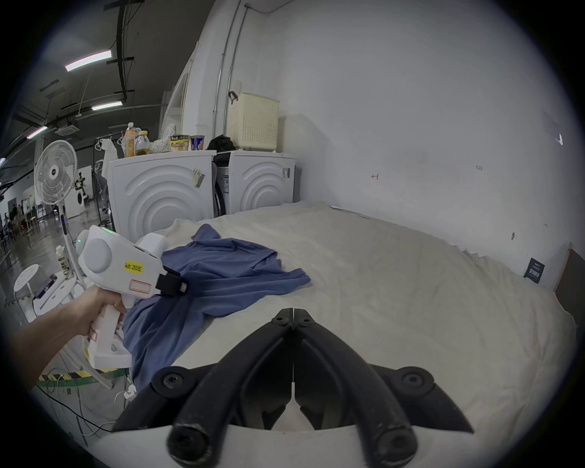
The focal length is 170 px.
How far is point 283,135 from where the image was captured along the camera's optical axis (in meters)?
1.449

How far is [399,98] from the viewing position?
70.8 cm

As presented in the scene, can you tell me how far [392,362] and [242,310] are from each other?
0.916 feet

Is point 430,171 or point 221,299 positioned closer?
point 221,299

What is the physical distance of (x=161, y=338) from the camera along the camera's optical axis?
198 millimetres

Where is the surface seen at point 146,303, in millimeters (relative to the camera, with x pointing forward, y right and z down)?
(254, -300, 142)

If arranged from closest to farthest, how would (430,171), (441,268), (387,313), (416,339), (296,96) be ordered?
(416,339)
(387,313)
(441,268)
(430,171)
(296,96)

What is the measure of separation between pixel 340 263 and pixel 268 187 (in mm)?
844

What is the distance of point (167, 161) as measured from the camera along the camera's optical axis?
0.632m

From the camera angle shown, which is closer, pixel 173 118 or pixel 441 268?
pixel 441 268

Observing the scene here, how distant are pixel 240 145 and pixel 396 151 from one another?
3.487ft

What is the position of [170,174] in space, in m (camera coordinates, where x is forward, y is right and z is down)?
(0.667, -0.585, -0.289)

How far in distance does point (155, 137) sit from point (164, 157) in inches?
301.05

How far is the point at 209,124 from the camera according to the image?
1396mm

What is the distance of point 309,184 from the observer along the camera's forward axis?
1.383m

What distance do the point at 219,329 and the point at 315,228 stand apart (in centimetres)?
54.8

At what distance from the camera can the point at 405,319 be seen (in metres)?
0.272

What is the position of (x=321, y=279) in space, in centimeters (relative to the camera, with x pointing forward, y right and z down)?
(39.3, 6.9, 10.7)

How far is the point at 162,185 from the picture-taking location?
65.4 centimetres

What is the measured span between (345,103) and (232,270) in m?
1.278

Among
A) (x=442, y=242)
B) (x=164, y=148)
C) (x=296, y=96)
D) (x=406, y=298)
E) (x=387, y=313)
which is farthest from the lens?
(x=296, y=96)

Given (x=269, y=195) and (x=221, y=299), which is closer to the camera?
(x=221, y=299)

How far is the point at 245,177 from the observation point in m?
0.988
